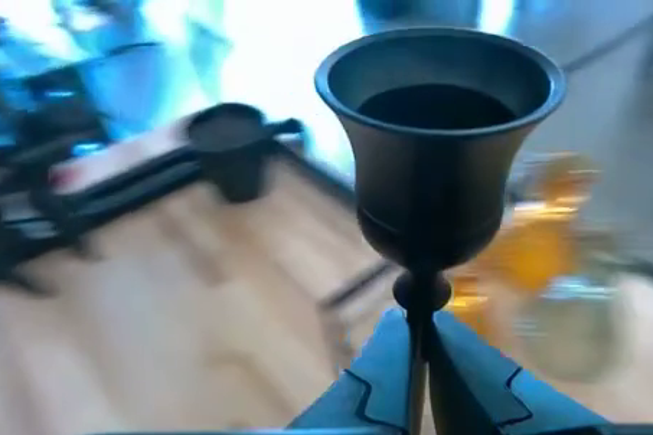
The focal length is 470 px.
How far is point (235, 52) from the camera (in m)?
3.029
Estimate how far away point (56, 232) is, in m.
0.589
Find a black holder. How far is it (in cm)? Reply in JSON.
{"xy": [436, 144], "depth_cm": 7.3}
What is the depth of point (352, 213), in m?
0.627
